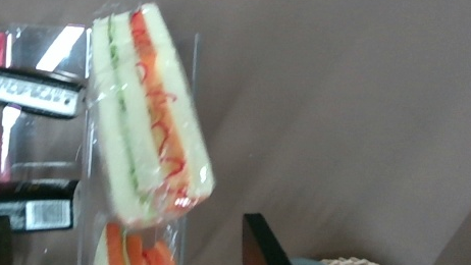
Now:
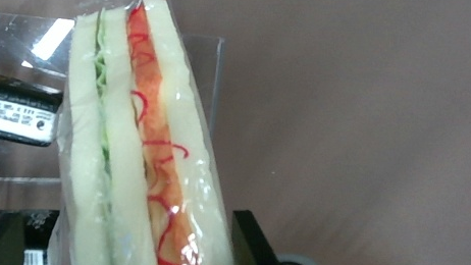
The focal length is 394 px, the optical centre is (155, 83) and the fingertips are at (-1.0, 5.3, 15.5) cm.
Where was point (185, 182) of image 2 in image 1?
[175, 115]
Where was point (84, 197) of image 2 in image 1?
[109, 126]
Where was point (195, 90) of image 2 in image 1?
[179, 61]
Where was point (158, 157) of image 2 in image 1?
[156, 100]
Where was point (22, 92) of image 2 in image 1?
[53, 78]
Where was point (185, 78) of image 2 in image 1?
[172, 54]
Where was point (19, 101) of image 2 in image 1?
[52, 84]
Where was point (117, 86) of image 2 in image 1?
[126, 61]
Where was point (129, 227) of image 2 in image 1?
[140, 141]
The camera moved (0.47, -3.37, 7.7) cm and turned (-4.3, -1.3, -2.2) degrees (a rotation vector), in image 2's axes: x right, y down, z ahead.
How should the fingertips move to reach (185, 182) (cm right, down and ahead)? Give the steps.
Match in image 1: (175, 115)
Lens distortion: small
With the camera's turn undone = (175, 115) rotated by (4.3, 1.3, 2.2) degrees = (183, 86)
Parallax in y = 86 - 182 = -96 px
Pixels from centre = 86 - 83 = 3 px
Depth = (focal length × move down - pixels from centre × move ahead) / parallax = (394 × (-3.37) - 3 × 7.7) / (-96) = (-1327.78 - 23.1) / (-96) = -1350.88 / (-96) = 14.1 cm
Right of the camera = (x - centre x) × depth / focal length = (185 - 155) × 14.1 / 394 = 1.1 cm
Down from the camera = (y - centre y) × depth / focal length = (182 - 83) × 14.1 / 394 = 3.5 cm
Offset = (right, down, depth) - fingertips = (1.1, 3.5, 14.1) - (-1.0, 5.3, 15.5) = (2.1, -1.8, -1.4) cm
Between the fingers? no
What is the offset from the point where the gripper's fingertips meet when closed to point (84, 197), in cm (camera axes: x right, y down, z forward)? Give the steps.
Match in image 1: (109, 126)
Lens distortion: small
With the camera's turn undone = (109, 126) rotated by (4.3, 1.3, 2.2) degrees = (117, 95)
Parallax in y = 95 - 197 = -102 px
Pixels from centre = 95 - 83 = 12 px
Depth = (focal length × move down - pixels from centre × move ahead) / parallax = (394 × (-3.37) - 12 × 7.7) / (-102) = (-1327.78 - 92.4) / (-102) = -1420.18 / (-102) = 13.9 cm
Right of the camera = (x - centre x) × depth / focal length = (84 - 155) × 13.9 / 394 = -2.5 cm
Down from the camera = (y - centre y) × depth / focal length = (197 - 83) × 13.9 / 394 = 4.0 cm
Offset = (right, down, depth) - fingertips = (-2.5, 4.0, 13.9) - (-1.0, 5.3, 15.5) = (-1.5, -1.3, -1.6) cm
Between the fingers? maybe
